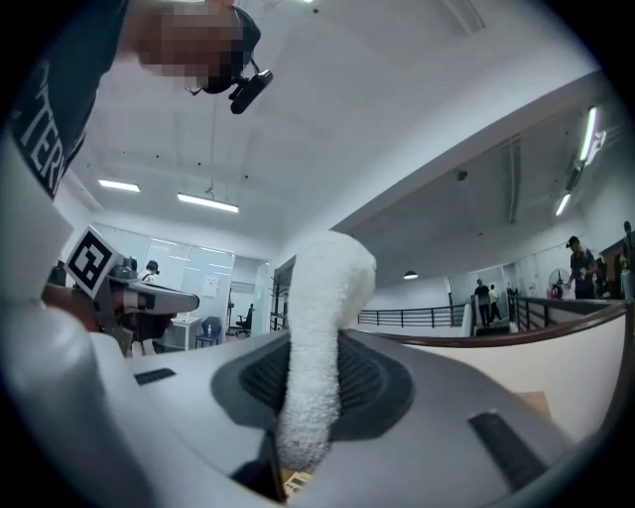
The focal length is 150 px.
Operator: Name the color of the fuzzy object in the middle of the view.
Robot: White
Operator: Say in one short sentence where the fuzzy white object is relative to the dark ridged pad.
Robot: The fuzzy white object is in front of the dark ridged pad.
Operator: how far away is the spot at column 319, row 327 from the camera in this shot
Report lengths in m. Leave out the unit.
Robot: 0.09
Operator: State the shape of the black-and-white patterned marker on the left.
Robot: Square
